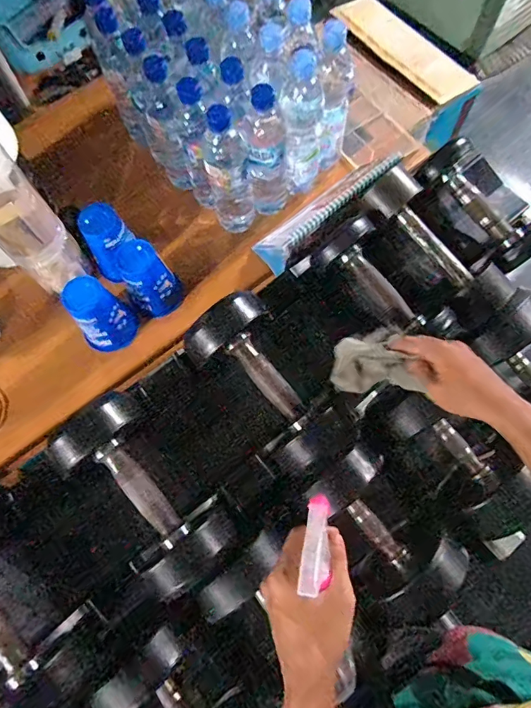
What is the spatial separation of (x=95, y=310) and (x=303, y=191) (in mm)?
417

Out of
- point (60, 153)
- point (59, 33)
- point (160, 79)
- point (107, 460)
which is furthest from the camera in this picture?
point (59, 33)

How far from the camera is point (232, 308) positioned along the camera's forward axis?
57.9 cm

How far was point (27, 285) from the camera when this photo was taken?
74.7 cm

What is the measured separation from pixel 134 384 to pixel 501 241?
566 millimetres

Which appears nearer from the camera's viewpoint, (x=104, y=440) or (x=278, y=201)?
(x=104, y=440)

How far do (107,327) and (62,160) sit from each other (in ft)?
1.21

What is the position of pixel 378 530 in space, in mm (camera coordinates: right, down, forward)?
(192, 301, 771)

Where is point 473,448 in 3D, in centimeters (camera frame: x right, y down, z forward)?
(36.9, 16.8, 80.6)

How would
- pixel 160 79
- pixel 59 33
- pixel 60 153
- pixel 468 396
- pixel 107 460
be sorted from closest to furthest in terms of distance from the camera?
1. pixel 468 396
2. pixel 107 460
3. pixel 160 79
4. pixel 60 153
5. pixel 59 33

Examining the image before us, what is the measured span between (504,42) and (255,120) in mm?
1628

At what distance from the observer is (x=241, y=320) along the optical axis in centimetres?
58.3

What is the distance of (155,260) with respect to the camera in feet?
2.19

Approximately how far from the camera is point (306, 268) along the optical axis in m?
0.66

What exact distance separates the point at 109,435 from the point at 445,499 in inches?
22.86

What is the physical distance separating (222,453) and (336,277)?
29.6 cm

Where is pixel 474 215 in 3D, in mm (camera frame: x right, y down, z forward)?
(313, -208, 680)

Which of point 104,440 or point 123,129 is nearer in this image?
point 104,440

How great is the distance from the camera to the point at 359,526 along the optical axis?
2.527 ft

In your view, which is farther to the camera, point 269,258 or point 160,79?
point 269,258

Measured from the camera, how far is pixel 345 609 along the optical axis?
1.220 feet

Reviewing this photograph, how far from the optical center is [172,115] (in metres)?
0.66

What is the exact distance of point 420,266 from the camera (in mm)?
711
